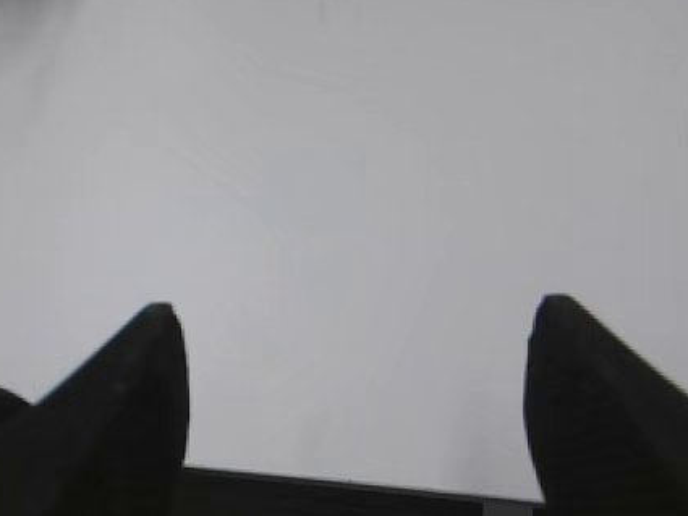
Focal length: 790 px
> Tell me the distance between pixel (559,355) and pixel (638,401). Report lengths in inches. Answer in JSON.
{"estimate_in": 0.7}
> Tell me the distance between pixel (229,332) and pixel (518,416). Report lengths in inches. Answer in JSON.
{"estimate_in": 4.8}
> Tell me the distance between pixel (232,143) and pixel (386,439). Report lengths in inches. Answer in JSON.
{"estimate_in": 6.0}
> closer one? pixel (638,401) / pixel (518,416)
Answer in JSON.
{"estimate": "pixel (638,401)"}
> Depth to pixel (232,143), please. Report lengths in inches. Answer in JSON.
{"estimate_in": 14.5}
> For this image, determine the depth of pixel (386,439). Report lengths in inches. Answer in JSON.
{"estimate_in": 12.3}
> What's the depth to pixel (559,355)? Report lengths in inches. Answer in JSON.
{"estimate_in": 4.1}
